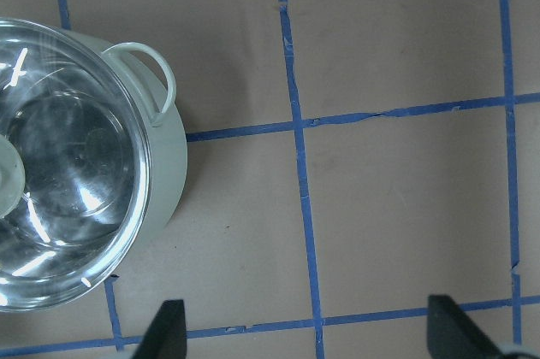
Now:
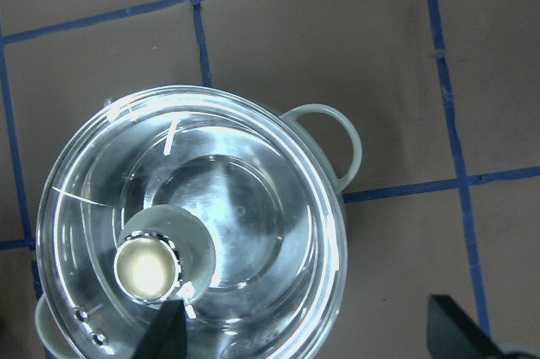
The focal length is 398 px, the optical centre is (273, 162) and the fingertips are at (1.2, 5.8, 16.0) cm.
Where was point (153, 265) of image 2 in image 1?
out of view
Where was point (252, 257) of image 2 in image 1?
[99, 189]
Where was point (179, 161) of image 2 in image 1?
[27, 95]
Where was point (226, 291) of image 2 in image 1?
[70, 217]
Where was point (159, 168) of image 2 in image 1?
[8, 100]
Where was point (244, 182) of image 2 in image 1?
[92, 118]
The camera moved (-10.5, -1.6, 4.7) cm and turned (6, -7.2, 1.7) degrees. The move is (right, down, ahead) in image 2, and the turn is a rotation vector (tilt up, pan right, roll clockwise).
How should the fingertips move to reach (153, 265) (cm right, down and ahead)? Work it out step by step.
Same point in image 1: out of view, so can't triangulate
Depth by eye ≈ 23.6 cm
Right of the camera = (x - centre x) × depth / focal length = (153 - 273) × 23.6 / 398 = -7.1 cm
Down from the camera = (y - centre y) × depth / focal length = (265 - 162) × 23.6 / 398 = 6.1 cm
Offset = (right, down, depth) - fingertips = (-7.1, 6.1, 23.6) - (1.2, 5.8, 16.0) = (-8.3, 0.3, 7.6) cm
Between the fingers? no
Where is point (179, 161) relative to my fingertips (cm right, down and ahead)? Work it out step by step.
Same point in image 1: (27, 95)
Lens distortion: small
Corrected for the turn = (27, 95) rotated by (-6, 7.2, -1.7) degrees = (93, 146)
Disparity in x = 93 - 179 = -86 px
Pixels from centre = 93 - 273 = -180 px
Depth = (focal length × move right - pixels from centre × move ahead) / disparity = (398 × (-10.5) - (-180) × 4.7) / (-86) = (-4179 - (-846)) / (-86) = -3333 / (-86) = 38.8 cm
Right of the camera = (x - centre x) × depth / focal length = (179 - 273) × 38.8 / 398 = -9.2 cm
Down from the camera = (y - centre y) × depth / focal length = (161 - 162) × 38.8 / 398 = -0.1 cm
Offset = (right, down, depth) - fingertips = (-9.2, -0.1, 38.8) - (1.2, 5.8, 16.0) = (-10.4, -5.9, 22.8) cm
Between the fingers? no
